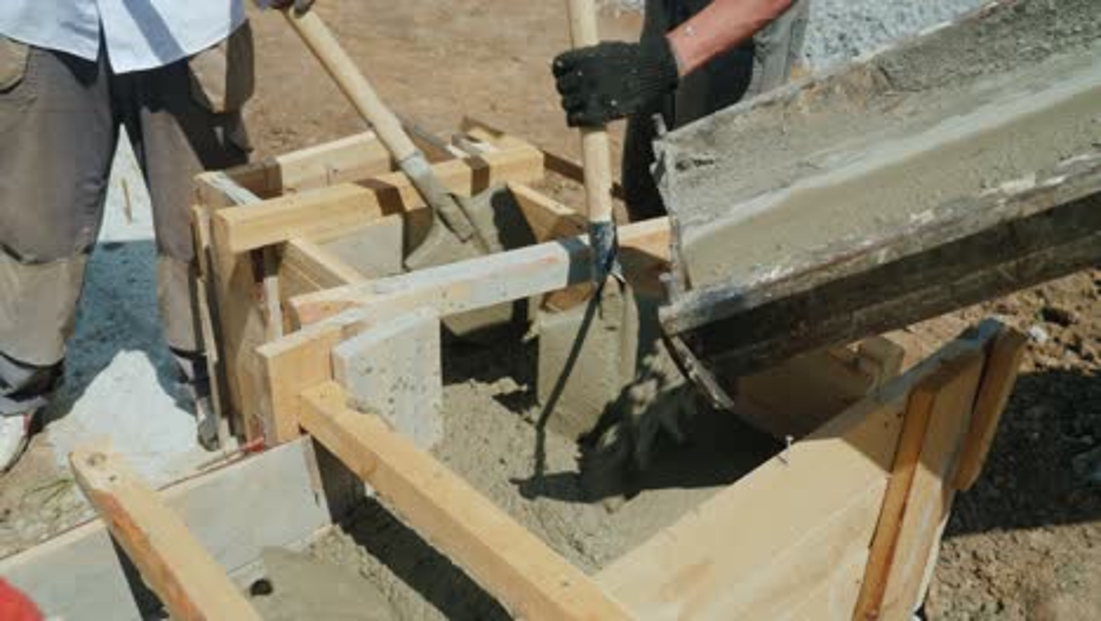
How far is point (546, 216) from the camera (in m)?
2.668
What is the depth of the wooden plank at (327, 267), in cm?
242.8
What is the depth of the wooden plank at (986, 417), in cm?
195.3
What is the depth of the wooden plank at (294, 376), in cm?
181.5
